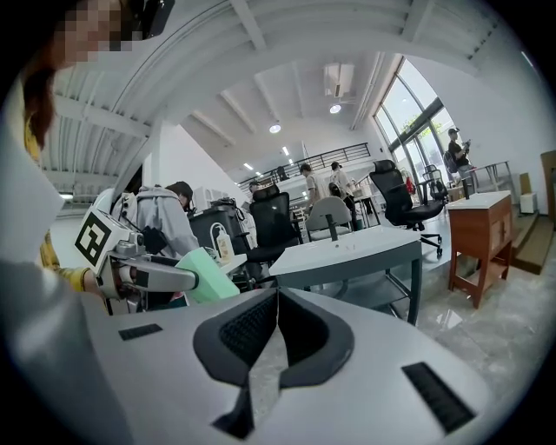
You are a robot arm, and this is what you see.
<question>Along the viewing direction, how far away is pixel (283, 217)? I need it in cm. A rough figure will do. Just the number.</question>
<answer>150</answer>
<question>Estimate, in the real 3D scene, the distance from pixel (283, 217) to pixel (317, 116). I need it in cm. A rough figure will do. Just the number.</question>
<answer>670</answer>
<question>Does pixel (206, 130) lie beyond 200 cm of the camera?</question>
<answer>Yes</answer>
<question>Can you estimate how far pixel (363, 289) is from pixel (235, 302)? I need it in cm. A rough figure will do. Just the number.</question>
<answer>94</answer>
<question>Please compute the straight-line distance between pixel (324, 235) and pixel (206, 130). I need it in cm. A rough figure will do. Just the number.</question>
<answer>664</answer>
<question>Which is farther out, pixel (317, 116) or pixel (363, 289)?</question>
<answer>pixel (317, 116)</answer>
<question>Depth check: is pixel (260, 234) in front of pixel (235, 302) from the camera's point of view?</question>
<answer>No</answer>
